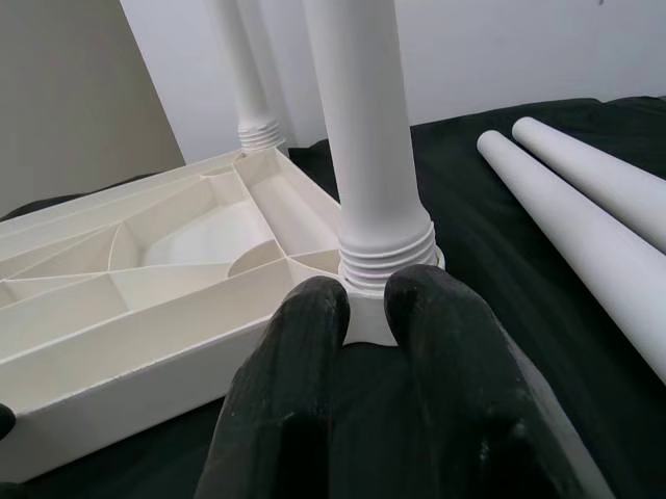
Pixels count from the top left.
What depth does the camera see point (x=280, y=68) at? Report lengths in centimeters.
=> 47.6
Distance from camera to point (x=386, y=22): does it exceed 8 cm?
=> Yes.
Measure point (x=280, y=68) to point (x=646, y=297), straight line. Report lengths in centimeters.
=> 41.9
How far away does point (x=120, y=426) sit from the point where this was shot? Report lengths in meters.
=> 0.191
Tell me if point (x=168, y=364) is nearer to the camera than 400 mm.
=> Yes.
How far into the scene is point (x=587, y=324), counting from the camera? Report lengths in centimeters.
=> 20.1
